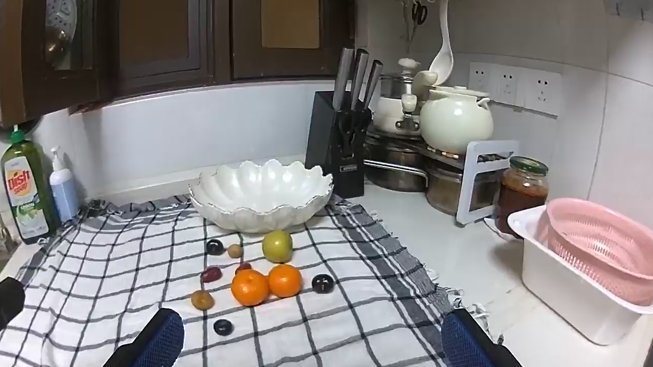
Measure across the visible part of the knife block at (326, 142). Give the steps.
Actual span ≈ 13.1 cm
Edges: (307, 140), (363, 146)
Span in the image = √((363 − 307)² + (146 − 140)²) = 56 px
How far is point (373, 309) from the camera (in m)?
0.378
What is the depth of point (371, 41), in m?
0.761
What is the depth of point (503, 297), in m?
0.379
